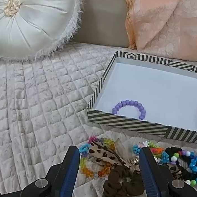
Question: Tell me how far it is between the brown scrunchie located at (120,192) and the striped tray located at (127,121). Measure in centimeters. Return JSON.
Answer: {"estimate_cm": 12.4}

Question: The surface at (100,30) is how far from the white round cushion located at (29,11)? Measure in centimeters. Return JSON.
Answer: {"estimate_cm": 26.1}

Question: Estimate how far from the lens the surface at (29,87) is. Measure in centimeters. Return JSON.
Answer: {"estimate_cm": 42.5}

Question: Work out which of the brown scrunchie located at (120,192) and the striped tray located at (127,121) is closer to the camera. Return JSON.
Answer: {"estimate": "brown scrunchie"}

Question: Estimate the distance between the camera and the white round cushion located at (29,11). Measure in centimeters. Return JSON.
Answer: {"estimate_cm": 45.5}

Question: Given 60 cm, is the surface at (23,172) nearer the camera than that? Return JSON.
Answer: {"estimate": true}

